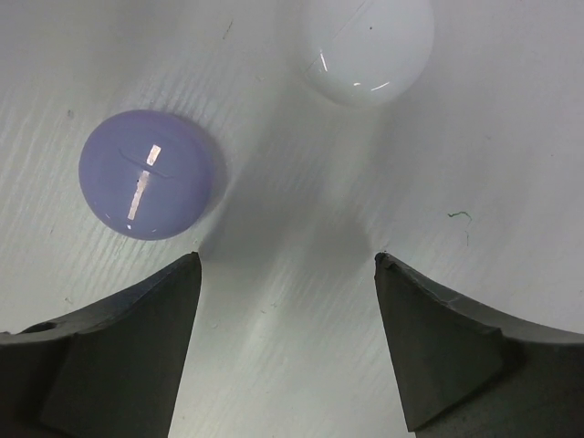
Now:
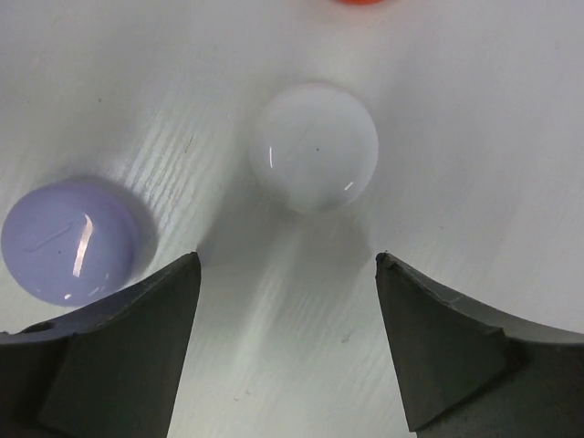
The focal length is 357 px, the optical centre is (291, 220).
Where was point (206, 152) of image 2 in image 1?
[245, 40]
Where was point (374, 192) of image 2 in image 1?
[420, 94]
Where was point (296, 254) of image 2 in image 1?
[333, 158]
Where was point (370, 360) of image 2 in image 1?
hidden
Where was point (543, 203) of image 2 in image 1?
out of view
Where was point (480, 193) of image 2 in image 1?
[533, 103]
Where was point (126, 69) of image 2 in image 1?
out of view
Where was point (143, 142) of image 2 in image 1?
[179, 25]
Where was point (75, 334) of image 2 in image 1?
on the gripper
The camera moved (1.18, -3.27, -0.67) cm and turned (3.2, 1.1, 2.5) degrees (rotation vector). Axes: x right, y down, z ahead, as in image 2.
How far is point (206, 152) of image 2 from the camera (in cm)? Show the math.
Same point in image 1: (245, 40)
Lens distortion: small
Without the rotation = (245, 40) rotated by (-3.2, -1.1, -2.5) degrees = (232, 66)
Parallax in y = 66 − 152 = -86 px
Pixels from centre = 66 − 220 = -154 px
Depth = (focal length × move down − pixels from centre × move ahead) ÷ parallax = (357 × (-3.27) − (-154) × (-0.67)) ÷ (-86) = (-1167.39 − 103.18) ÷ (-86) = -1270.57 ÷ (-86) = 14.8 cm
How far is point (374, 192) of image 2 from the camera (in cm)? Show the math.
Same point in image 1: (420, 94)
Lens distortion: small
Without the rotation = (420, 94) rotated by (-3.2, -1.1, -2.5) degrees = (405, 112)
Parallax in y = 112 − 192 = -80 px
Pixels from centre = 112 − 220 = -108 px
Depth = (focal length × move down − pixels from centre × move ahead) ÷ parallax = (357 × (-3.27) − (-108) × (-0.67)) ÷ (-80) = (-1167.39 − 72.36) ÷ (-80) = -1239.75 ÷ (-80) = 15.5 cm
